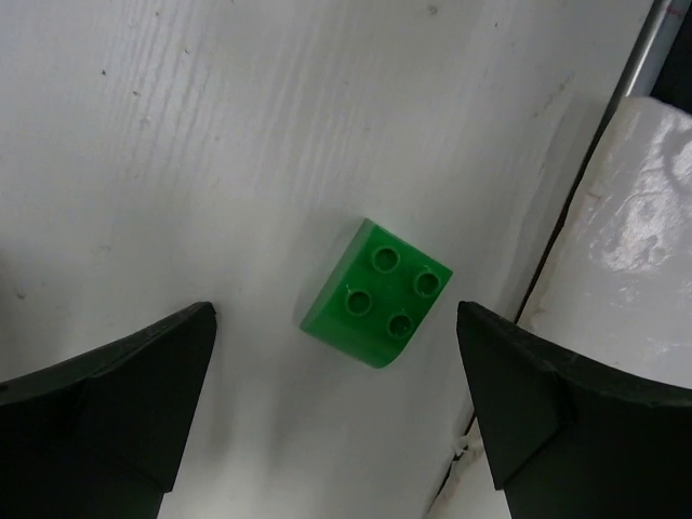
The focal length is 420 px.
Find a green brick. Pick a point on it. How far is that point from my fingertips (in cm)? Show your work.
Where the fingertips would meet: pixel (332, 311), depth ≈ 14.9 cm
Green brick: pixel (383, 287), depth ≈ 13.7 cm
Forward = object depth - fingertip depth = 13.7 - 14.9 = -1.2 cm
Right of the fingertips ≈ 1.7 cm
Down from the fingertips ≈ -0.9 cm
Straight-line distance = √(forward² + right² + down²) = √((-1.2)² + 1.7² + (-0.9)²) = 2.3 cm
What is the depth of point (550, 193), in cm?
15.7
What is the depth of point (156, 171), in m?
0.139
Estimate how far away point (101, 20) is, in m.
0.128
